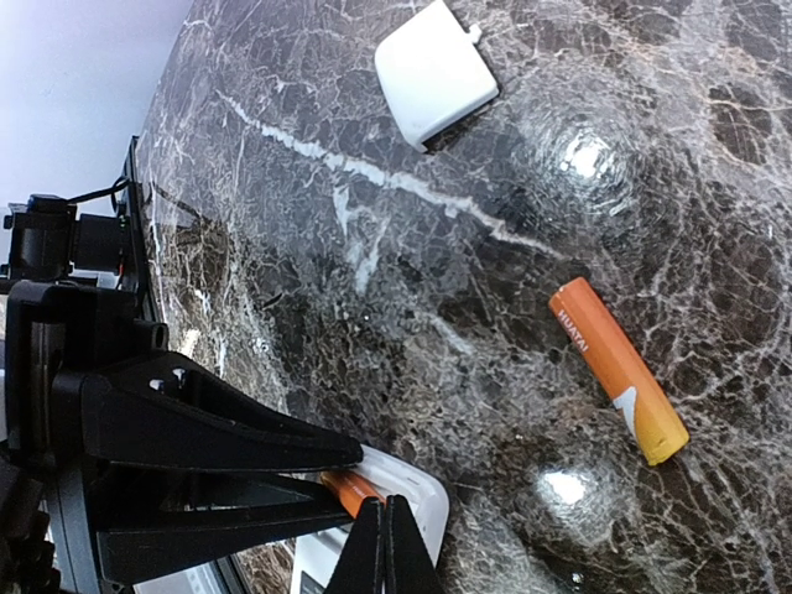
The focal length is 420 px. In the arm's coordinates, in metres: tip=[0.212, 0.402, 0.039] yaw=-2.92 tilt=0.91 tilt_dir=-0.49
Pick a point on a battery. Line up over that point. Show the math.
Battery: pixel (634, 390)
Where the gripper would land: (453, 484)
Error right in the picture ≈ 0.052 m
Error up in the picture ≈ 0.031 m
Picture right, in the arm's axes = (cos(yaw), sin(yaw)) = (cos(-2.92), sin(-2.92)) = (-0.976, -0.220)
Picture up, in the arm's axes = (-sin(yaw), cos(yaw)) = (0.220, -0.976)
Move = error right × picture right + error up × picture up = 0.052 × (-0.976, -0.220) + 0.031 × (0.220, -0.976) = (-0.044, -0.042) m
New position = tip + move = (0.212, 0.402) + (-0.044, -0.042) = (0.168, 0.360) m
Distance to move = √((-0.044)² + (-0.042)²) = 0.061 m
Already lined up (within 0.02 m)? 0.061 ≥ 0.02, so no
